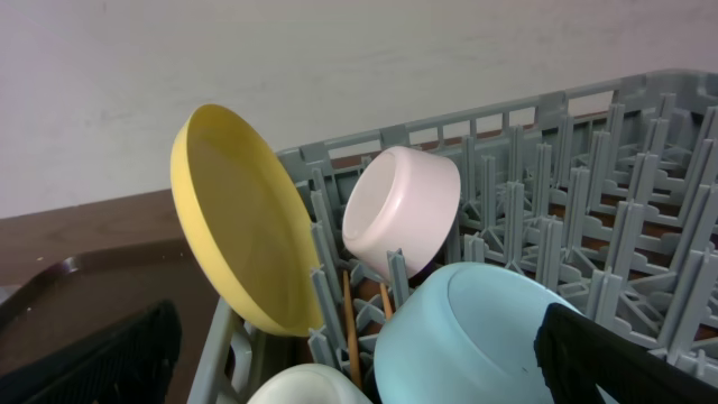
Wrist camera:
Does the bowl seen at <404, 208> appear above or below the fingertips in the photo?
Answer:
Above
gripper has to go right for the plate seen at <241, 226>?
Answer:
No
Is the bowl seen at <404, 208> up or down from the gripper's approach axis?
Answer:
down
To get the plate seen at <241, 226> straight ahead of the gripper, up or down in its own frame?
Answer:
down
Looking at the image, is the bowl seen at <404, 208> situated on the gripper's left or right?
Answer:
right
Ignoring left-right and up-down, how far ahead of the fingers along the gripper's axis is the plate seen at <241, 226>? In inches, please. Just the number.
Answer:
6.4
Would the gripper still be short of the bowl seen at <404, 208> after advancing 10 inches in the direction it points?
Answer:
No
